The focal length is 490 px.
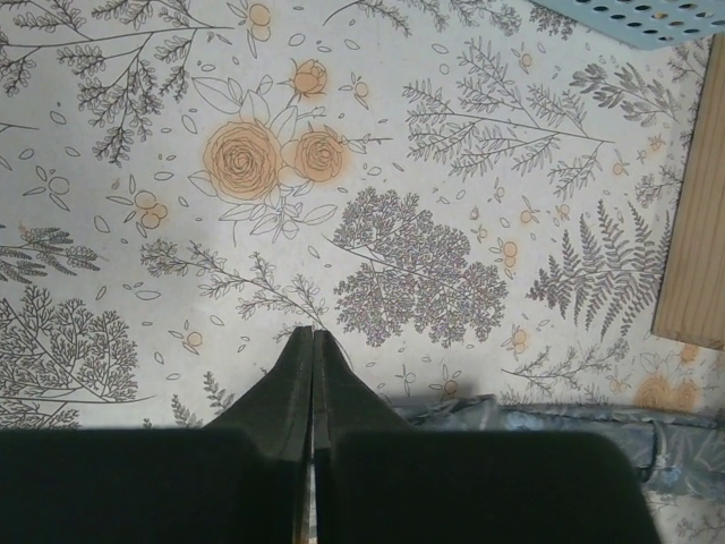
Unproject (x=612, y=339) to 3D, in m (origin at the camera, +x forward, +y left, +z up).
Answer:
(0.375, -0.184, -0.050)

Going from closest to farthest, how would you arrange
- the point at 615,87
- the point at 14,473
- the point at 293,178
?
1. the point at 14,473
2. the point at 293,178
3. the point at 615,87

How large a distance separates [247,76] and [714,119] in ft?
1.124

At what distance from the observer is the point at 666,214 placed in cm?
38.6

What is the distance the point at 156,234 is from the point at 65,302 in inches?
2.03

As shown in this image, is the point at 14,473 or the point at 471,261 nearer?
the point at 14,473

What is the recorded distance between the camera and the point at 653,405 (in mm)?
405

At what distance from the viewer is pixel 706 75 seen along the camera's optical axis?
38.6cm

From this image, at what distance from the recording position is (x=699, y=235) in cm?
37.3

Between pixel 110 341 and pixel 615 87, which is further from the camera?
pixel 615 87

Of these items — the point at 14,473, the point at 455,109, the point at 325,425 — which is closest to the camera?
the point at 14,473

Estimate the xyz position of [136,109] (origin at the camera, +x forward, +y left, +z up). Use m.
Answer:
(0.217, 0.104, 0.075)

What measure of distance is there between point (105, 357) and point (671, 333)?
0.385 meters

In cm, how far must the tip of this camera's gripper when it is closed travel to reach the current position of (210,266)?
11.2

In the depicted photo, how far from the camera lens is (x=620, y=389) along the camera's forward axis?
38.6 cm

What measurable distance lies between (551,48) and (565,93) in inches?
1.19

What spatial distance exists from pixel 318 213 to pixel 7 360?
163 millimetres

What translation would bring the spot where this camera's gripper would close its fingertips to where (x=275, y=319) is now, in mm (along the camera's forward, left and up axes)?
(109, 32, -5)

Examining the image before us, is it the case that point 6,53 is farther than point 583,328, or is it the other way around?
point 583,328

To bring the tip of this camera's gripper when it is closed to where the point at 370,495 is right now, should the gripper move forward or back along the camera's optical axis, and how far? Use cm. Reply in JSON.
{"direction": "back", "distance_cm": 11.5}

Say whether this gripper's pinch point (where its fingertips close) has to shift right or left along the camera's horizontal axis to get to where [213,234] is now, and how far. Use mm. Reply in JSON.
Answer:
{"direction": "left", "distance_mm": 60}

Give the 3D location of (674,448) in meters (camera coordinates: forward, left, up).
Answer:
(0.394, -0.241, -0.137)

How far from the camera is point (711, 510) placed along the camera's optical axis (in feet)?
1.500

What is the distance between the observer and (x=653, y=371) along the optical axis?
15.76 inches

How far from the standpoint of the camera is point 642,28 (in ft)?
1.050

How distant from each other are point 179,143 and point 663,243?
35.7cm

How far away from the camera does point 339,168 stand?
10.40 inches
